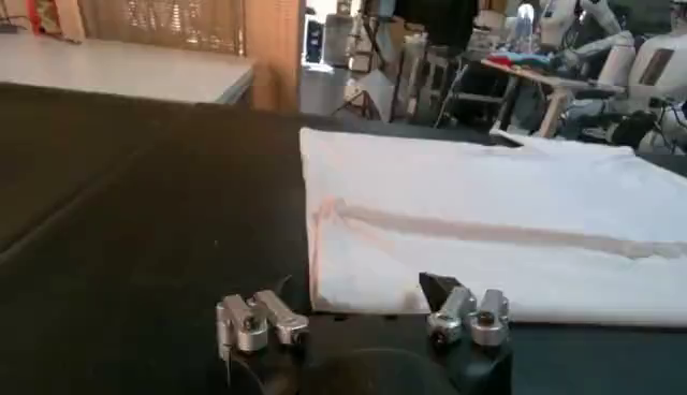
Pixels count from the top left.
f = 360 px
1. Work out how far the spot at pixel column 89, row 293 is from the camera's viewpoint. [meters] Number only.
0.220
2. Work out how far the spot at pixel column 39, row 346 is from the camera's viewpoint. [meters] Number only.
0.186
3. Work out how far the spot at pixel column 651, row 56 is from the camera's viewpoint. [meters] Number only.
1.702
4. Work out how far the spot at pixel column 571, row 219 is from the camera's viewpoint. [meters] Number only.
0.390
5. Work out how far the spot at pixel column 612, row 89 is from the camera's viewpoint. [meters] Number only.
1.516
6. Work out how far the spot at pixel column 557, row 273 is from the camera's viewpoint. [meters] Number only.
0.294
